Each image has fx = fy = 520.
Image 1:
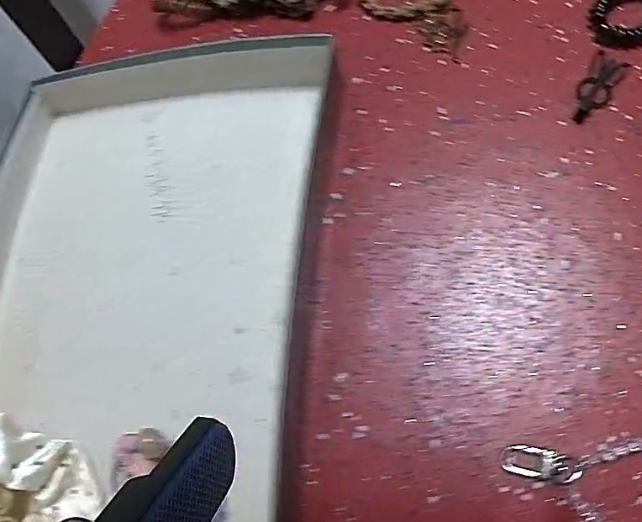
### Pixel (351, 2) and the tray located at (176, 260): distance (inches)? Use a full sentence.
The straight-line distance between pixel (351, 2) and the tray located at (176, 260) is 7.3 inches.

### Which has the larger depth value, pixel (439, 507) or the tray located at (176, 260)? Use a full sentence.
Comparing pixel (439, 507) with the tray located at (176, 260), the object at greater depth is the tray located at (176, 260).

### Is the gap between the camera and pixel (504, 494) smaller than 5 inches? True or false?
False

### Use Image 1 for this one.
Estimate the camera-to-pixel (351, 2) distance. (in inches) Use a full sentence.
The z-distance from the camera to pixel (351, 2) is 11.7 inches.

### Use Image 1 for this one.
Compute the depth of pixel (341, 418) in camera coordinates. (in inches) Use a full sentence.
The distance between the lens and pixel (341, 418) is 8.3 inches.

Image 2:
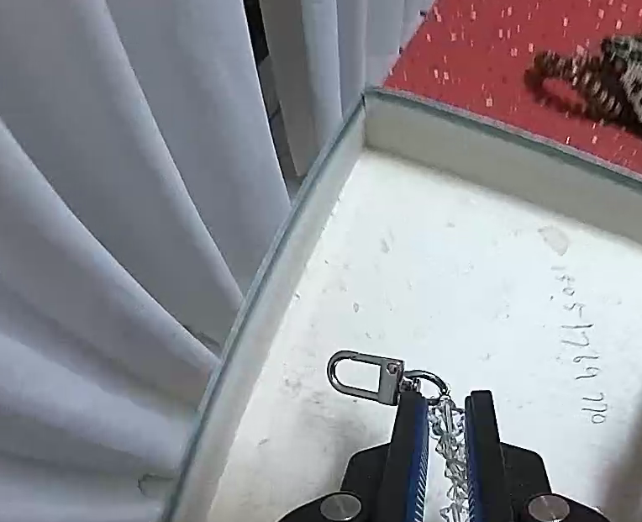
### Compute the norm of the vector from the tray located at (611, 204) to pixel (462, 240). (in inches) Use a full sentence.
The segment joining the tray located at (611, 204) and pixel (462, 240) has a length of 2.5 inches.

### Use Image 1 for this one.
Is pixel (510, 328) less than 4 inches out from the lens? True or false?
False

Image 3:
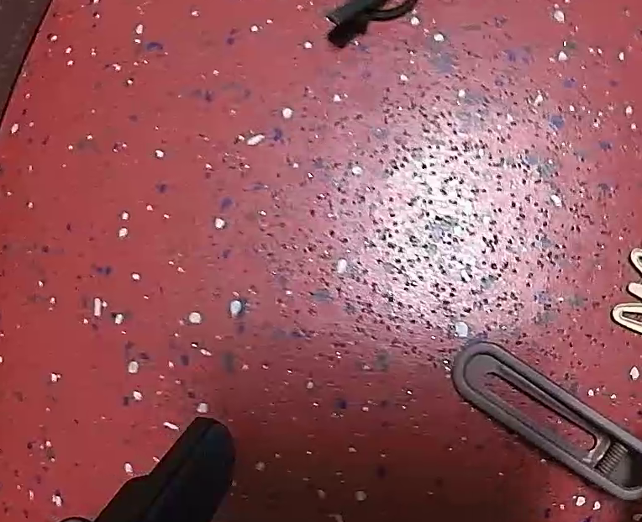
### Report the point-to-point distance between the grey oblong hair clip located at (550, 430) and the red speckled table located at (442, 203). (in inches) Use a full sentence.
The direct distance between the grey oblong hair clip located at (550, 430) and the red speckled table located at (442, 203) works out to 2.5 inches.

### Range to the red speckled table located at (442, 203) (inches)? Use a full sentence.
The distance from the camera to the red speckled table located at (442, 203) is 5.1 inches.

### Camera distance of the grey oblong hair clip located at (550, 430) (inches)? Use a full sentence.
In this image, the depth of the grey oblong hair clip located at (550, 430) is roughly 4.5 inches.

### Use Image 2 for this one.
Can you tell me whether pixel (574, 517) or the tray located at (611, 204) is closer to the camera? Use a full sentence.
Of pixel (574, 517) and the tray located at (611, 204), the shallower in depth is pixel (574, 517).

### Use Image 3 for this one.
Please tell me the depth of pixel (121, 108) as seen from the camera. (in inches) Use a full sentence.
Pixel (121, 108) appears at a camera distance of 6.0 inches.

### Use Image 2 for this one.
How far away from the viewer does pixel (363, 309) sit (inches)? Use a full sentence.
The z-distance from the camera to pixel (363, 309) is 7.5 inches.

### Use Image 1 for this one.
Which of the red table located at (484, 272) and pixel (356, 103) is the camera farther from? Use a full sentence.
Of the pair the red table located at (484, 272) and pixel (356, 103), the one farther out is pixel (356, 103).

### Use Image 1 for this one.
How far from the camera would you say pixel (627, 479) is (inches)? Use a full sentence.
The distance between the lens and pixel (627, 479) is 6.7 inches.

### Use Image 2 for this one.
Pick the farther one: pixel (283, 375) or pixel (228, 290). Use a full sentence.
Measured from the camera, the farther of pixel (283, 375) and pixel (228, 290) is pixel (228, 290).

